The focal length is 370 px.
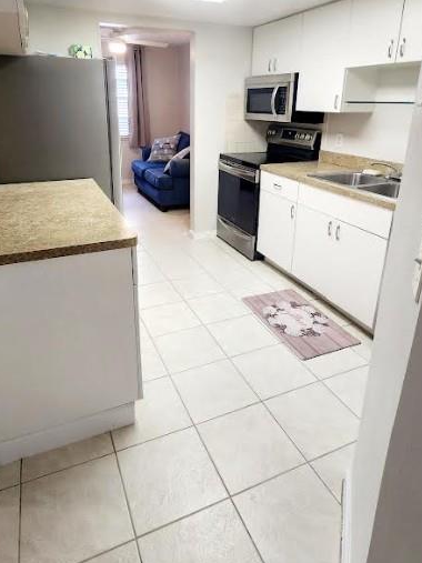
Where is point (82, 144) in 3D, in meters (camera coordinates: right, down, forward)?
(-0.91, -0.98, 2.40)

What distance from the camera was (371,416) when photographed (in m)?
1.24

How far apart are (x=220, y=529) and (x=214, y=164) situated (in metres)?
3.19

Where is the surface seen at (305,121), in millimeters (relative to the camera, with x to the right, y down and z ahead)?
(877, -1504, 3228)

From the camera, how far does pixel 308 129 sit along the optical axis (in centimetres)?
338

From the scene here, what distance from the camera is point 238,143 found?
379 centimetres

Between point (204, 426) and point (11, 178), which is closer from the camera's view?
point (204, 426)

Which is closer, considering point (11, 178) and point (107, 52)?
point (11, 178)

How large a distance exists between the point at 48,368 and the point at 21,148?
1.57 meters

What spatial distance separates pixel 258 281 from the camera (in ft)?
10.5

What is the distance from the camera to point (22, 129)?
87.2 inches

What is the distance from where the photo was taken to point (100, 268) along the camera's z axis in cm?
143

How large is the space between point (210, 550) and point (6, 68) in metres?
2.67

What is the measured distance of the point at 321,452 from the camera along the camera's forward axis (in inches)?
69.3

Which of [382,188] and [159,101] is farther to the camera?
[159,101]

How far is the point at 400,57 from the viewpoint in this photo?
217 centimetres

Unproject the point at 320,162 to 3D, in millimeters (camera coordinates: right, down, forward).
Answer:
(1014, -1136, 3320)

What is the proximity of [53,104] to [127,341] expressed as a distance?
1.70 metres

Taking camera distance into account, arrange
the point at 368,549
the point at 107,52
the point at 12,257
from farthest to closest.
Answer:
1. the point at 107,52
2. the point at 12,257
3. the point at 368,549

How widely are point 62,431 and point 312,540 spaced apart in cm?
104

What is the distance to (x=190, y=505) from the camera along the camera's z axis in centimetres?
152

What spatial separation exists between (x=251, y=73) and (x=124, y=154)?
136 inches

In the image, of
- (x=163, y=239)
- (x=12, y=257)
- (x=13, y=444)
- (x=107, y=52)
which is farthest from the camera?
(x=107, y=52)
